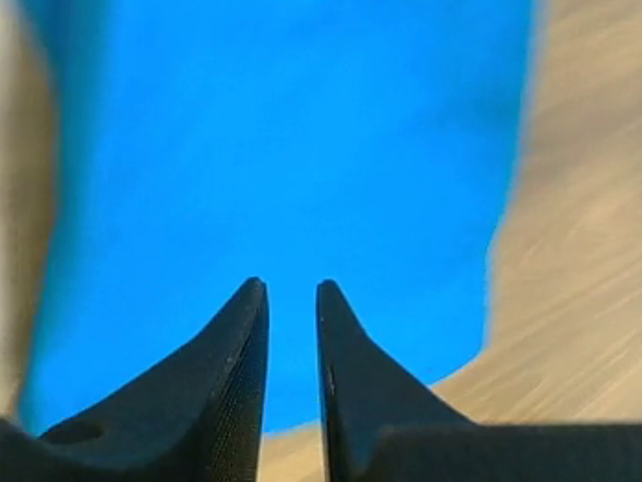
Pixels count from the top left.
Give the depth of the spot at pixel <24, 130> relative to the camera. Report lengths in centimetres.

approx. 22.8cm

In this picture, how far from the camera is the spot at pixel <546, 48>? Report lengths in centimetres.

approx. 40.3cm

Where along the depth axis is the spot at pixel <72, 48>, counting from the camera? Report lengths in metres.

approx. 0.224m

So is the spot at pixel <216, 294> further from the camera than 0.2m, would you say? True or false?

true

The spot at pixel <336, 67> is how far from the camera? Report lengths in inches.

approx. 11.5in

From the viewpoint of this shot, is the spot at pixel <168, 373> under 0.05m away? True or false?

false

